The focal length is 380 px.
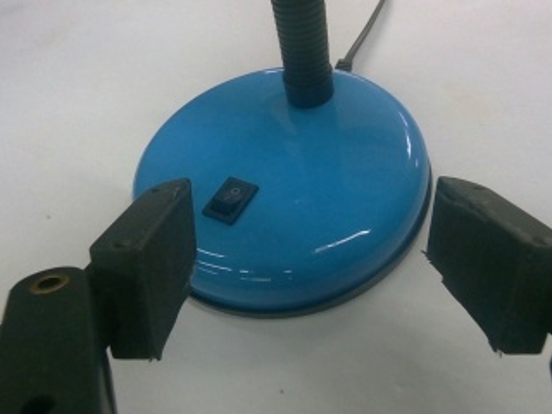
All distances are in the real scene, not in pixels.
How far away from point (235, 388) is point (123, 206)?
0.369ft

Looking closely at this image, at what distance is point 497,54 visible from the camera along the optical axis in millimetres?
226

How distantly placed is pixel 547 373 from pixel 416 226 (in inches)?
2.59

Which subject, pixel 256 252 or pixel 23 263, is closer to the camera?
pixel 256 252

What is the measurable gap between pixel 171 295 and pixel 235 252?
60mm

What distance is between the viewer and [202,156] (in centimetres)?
17.5

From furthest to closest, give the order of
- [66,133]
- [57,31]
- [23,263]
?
[57,31]
[66,133]
[23,263]

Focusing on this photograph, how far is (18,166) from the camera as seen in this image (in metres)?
0.234

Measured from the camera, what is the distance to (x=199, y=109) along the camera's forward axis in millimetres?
196

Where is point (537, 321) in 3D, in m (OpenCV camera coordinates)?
(0.052, 0.023, 0.073)

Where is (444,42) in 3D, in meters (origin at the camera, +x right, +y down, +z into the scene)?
(0.111, -0.109, 0.243)

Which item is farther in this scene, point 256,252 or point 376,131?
point 376,131

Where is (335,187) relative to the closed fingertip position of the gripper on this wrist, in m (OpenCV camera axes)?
(0.013, -0.015, 0.041)

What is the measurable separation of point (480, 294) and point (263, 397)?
0.085 meters

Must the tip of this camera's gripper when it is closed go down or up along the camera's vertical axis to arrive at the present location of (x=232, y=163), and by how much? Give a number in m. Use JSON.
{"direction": "up", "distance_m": 0.026}

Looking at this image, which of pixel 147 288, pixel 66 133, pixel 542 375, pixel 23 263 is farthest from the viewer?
pixel 66 133

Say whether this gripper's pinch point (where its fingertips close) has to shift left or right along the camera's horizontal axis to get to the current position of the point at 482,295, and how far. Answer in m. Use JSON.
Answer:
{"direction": "right", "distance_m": 0.034}

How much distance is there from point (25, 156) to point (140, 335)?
0.719 ft

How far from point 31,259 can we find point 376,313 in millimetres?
166

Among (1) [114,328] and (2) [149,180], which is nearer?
(1) [114,328]

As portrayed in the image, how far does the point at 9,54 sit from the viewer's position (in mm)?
336

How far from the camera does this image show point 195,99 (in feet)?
0.662

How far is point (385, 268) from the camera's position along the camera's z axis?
148mm

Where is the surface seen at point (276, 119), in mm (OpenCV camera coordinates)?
(1, -42, 182)

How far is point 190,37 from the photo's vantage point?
0.301 meters

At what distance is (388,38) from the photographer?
0.255 m

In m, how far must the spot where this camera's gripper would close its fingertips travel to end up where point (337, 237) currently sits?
0.031
